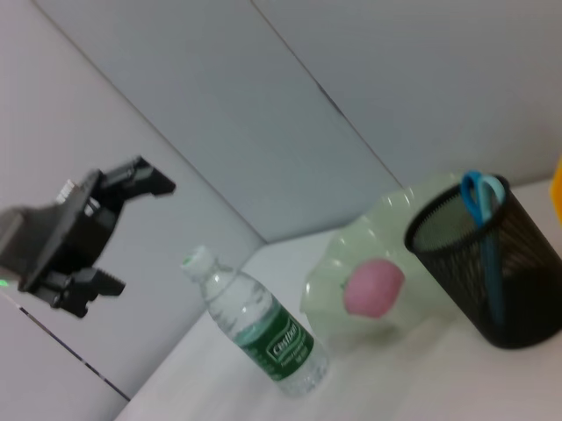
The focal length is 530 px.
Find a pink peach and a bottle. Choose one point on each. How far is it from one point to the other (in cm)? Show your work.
Pink peach: at (373, 288), depth ≈ 49.2 cm
Bottle: at (264, 337), depth ≈ 50.2 cm
Difference in the image plane ≈ 11.2 cm
Depth difference = 50.2 − 49.2 = 1.0 cm
Straight-line distance = √(difference in the image plane² + depth difference²) = √(11.2² + 1.0²) = 11.2 cm
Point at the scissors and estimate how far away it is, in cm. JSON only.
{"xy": [482, 197], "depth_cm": 37.5}
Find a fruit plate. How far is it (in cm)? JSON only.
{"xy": [413, 202], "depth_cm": 59.2}
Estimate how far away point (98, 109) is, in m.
0.917
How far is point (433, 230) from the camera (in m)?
0.414
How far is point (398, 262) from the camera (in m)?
0.590
